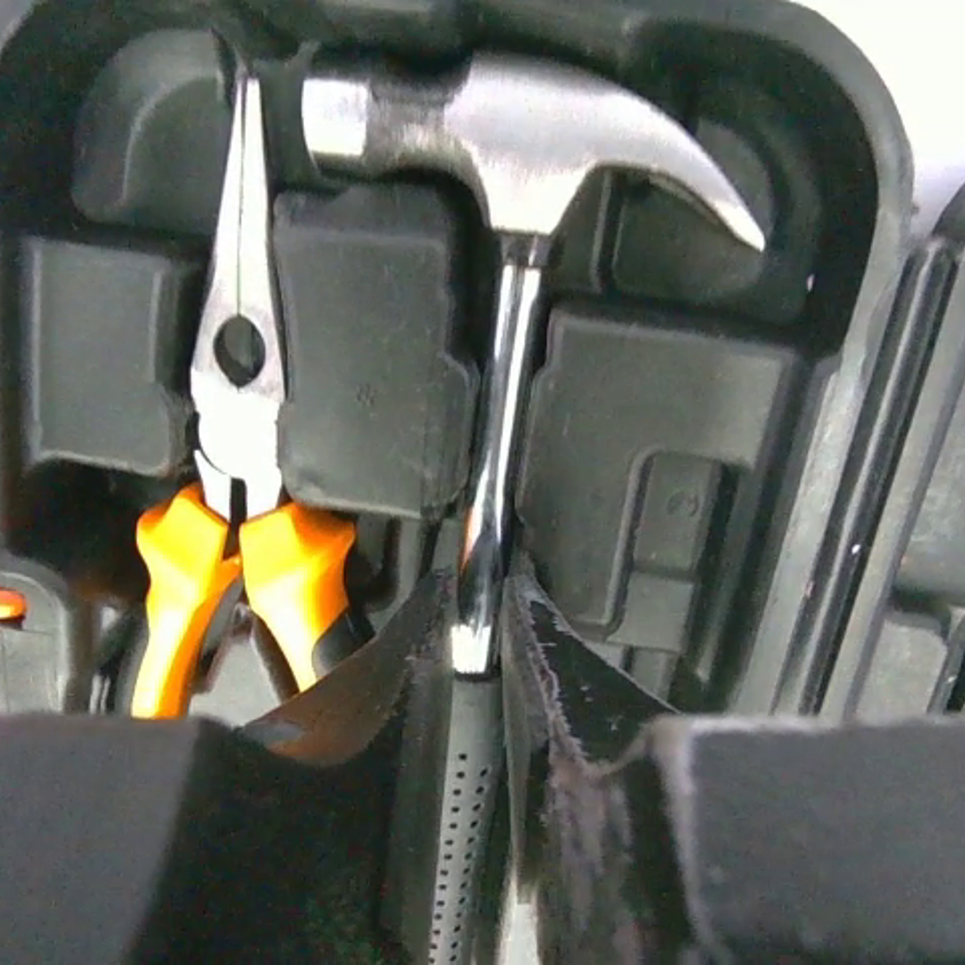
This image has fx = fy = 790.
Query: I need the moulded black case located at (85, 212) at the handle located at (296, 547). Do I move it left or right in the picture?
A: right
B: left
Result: A
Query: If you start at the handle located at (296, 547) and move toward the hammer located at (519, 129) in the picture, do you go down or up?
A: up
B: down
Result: A
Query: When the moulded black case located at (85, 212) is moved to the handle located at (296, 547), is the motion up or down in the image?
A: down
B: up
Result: A
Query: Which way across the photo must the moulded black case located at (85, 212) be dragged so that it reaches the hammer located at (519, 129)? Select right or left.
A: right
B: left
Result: A
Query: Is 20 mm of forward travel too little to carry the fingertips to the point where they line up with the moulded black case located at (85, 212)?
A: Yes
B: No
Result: A
